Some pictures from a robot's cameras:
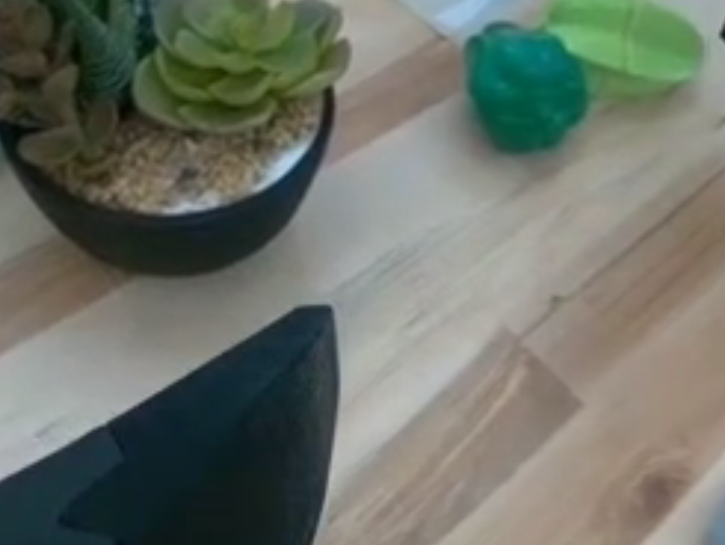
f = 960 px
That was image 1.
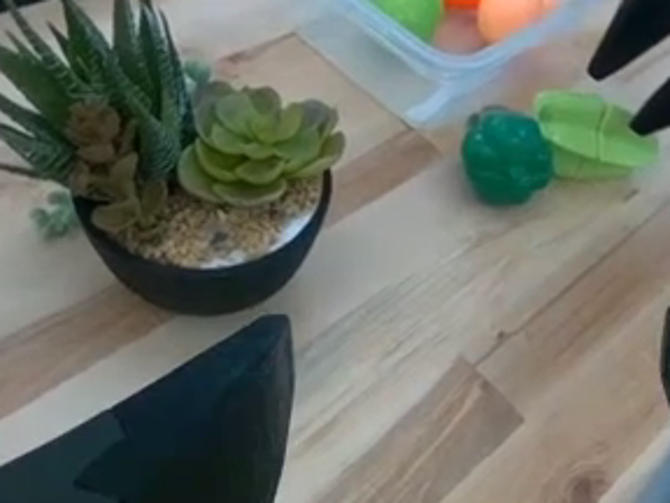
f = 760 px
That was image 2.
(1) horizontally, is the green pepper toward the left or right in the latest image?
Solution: Right
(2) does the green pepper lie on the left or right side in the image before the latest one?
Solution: Right
